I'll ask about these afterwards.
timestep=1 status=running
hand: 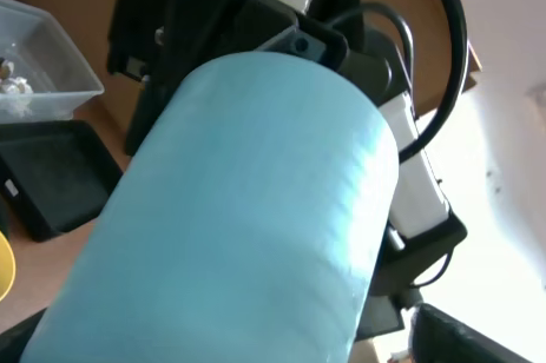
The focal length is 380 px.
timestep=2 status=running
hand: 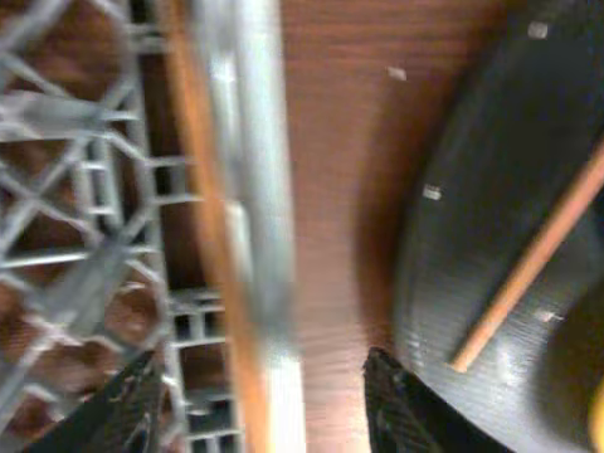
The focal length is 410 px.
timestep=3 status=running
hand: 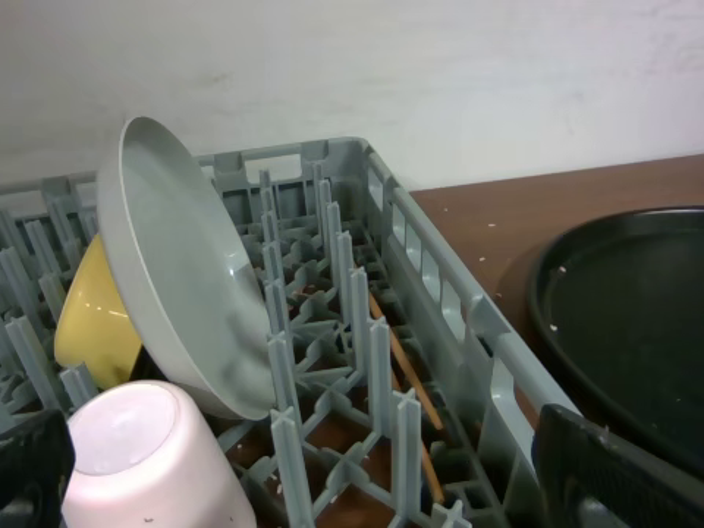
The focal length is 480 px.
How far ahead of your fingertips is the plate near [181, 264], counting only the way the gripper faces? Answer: 8.3 inches
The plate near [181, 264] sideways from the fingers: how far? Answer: 3.2 inches left
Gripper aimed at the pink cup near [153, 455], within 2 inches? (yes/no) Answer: no
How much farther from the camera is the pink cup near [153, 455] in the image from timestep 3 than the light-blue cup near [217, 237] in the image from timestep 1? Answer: 4.3 inches
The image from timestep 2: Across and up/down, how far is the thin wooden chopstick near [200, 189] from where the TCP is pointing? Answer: 1.1 inches left, then 0.4 inches up
